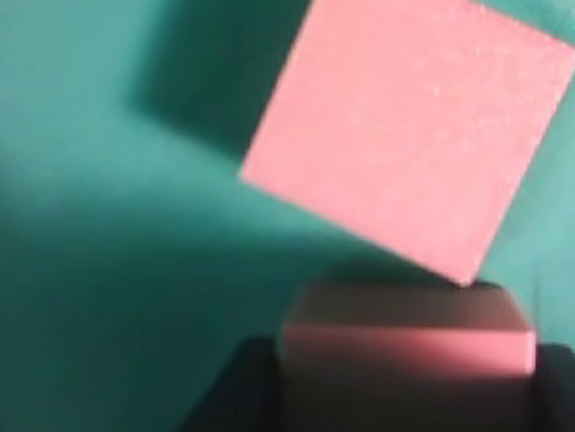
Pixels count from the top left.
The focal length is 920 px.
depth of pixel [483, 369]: 11 cm
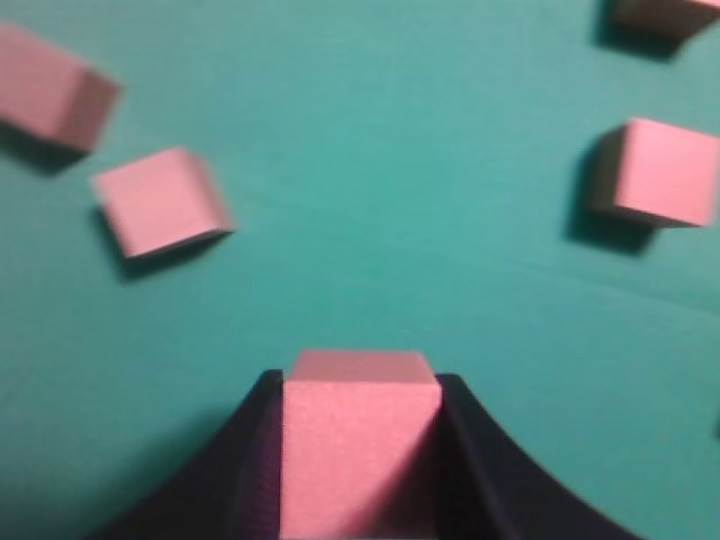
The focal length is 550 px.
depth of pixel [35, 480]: 22 cm
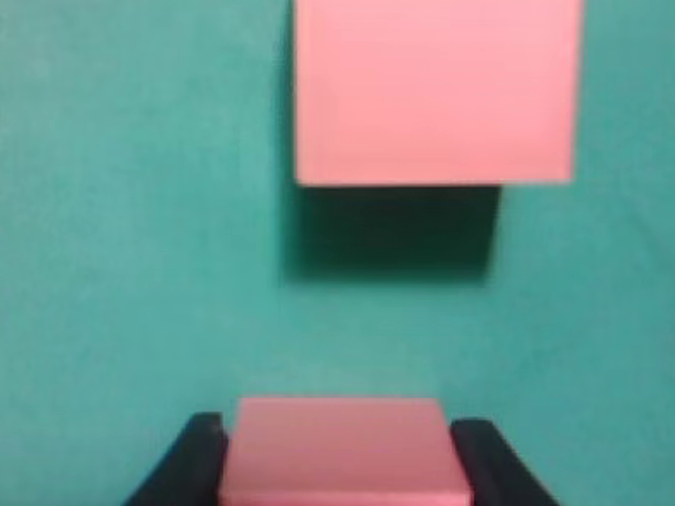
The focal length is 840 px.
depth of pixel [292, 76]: 12 cm
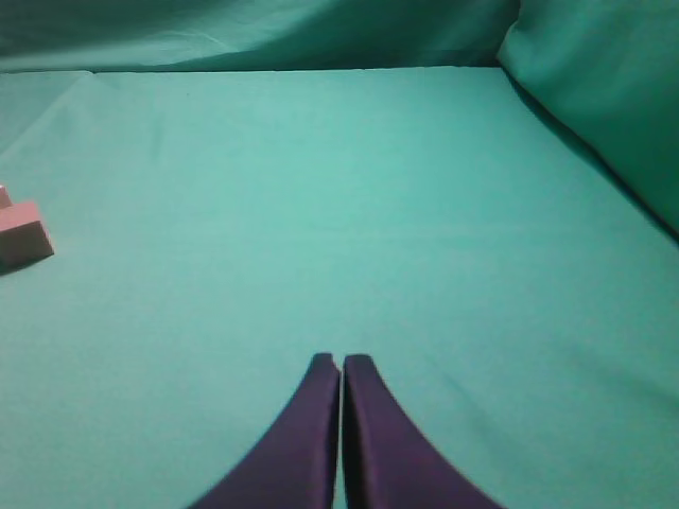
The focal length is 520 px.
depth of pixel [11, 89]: 59 cm
